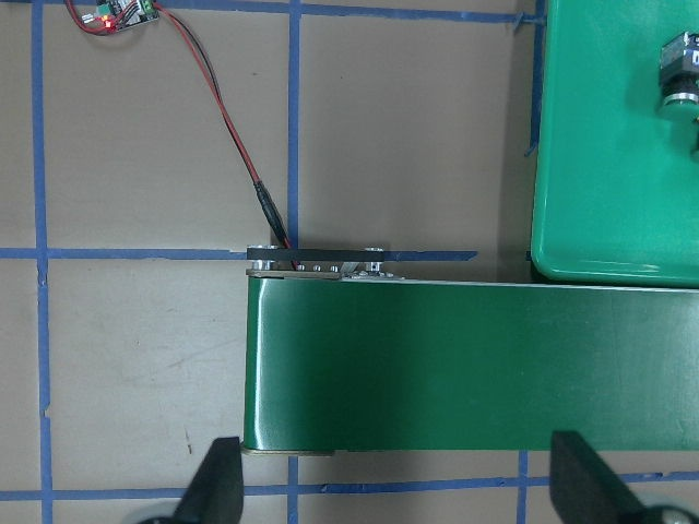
(1) Distance from the spot at <115, 183> to the spot at <192, 457>? Measure in cm. Round it.
Solution: 28 centimetres
(2) Distance from the spot at <531, 210> to the spot at <68, 478>? Measure in cm. Round it.
Solution: 53 centimetres
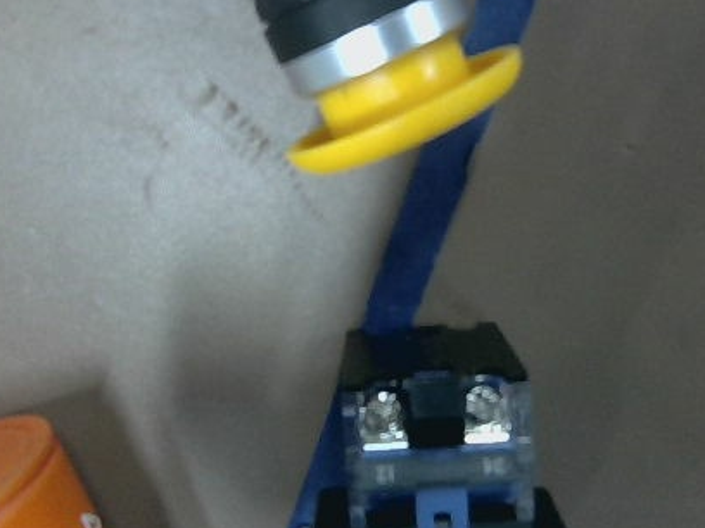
(3) Distance from the spot at <379, 339> to the spot at <408, 80>? Measure in cm. Round it.
Solution: 6 centimetres
(4) Distance from the spot at <560, 233> to the spot at <59, 523>? Measure in cm. Round it.
Solution: 10 centimetres
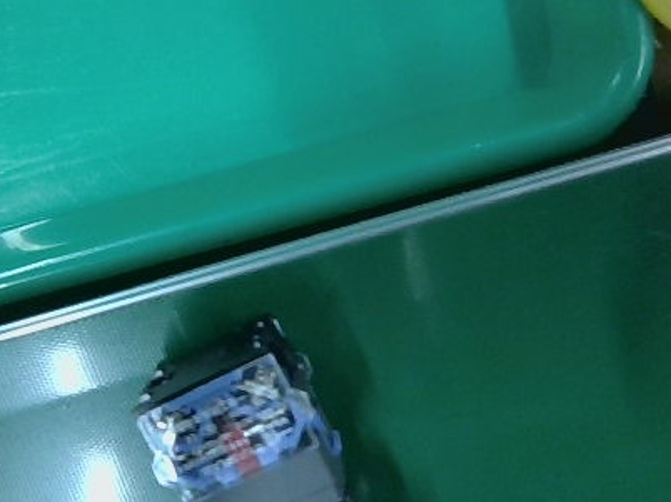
(5) Distance from the spot at <528, 129> to the spot at <181, 205>? Measure in cm. Round it.
Solution: 10 centimetres
(6) Distance from the spot at <166, 357> to the spot at <162, 245>? Measure in cm. Round it.
Solution: 5 centimetres
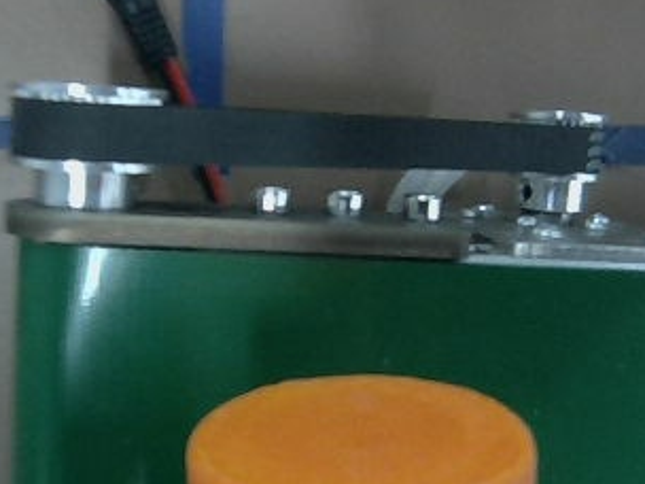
(7) Distance from the spot at <41, 404> to the spot at <429, 468>? Measure in cm. Round it.
Solution: 8 centimetres
(8) Distance from the spot at <266, 228> to the spot at <503, 453>? Measure in cm. Round it.
Solution: 6 centimetres
